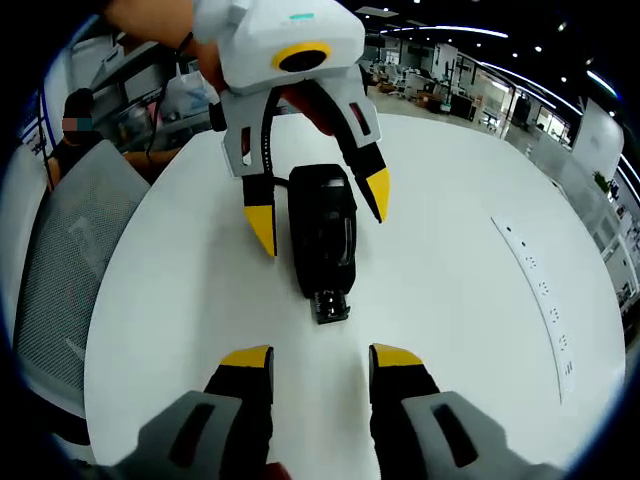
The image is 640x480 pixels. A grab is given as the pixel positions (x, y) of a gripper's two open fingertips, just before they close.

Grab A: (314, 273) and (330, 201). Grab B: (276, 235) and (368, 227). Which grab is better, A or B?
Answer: B

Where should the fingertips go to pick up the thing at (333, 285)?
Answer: [[275, 236], [369, 228]]

